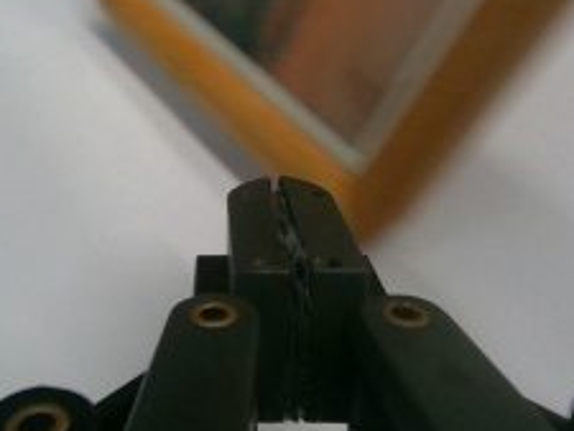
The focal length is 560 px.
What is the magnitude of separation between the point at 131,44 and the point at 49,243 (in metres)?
0.079

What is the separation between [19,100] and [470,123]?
5.21 inches

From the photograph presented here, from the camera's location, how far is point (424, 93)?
0.390ft

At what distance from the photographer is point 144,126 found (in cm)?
16.8

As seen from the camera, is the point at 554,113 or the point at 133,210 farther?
the point at 554,113

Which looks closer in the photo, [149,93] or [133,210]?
[133,210]

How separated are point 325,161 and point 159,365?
8.5 centimetres

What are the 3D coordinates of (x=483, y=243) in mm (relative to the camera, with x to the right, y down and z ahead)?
(52, 7, 155)

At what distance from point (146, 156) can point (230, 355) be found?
110 mm

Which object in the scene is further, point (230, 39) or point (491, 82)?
point (230, 39)

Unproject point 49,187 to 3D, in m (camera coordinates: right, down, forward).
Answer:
(-0.068, -0.008, 0.152)

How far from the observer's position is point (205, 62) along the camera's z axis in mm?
150

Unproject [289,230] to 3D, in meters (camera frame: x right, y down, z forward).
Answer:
(0.000, 0.002, 0.087)

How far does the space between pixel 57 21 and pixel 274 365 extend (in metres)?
0.161

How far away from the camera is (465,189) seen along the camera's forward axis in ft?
0.538

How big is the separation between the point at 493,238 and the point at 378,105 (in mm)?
56

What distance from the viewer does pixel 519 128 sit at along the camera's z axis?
17.9cm

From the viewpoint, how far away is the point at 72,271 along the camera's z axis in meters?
0.139

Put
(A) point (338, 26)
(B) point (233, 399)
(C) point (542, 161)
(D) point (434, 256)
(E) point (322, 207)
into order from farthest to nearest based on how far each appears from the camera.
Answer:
(C) point (542, 161) → (D) point (434, 256) → (A) point (338, 26) → (E) point (322, 207) → (B) point (233, 399)

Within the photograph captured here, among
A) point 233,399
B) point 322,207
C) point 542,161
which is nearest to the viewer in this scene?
point 233,399

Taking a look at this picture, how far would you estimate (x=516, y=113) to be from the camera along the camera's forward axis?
0.597ft

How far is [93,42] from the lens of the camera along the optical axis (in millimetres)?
183

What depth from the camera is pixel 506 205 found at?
16.3cm
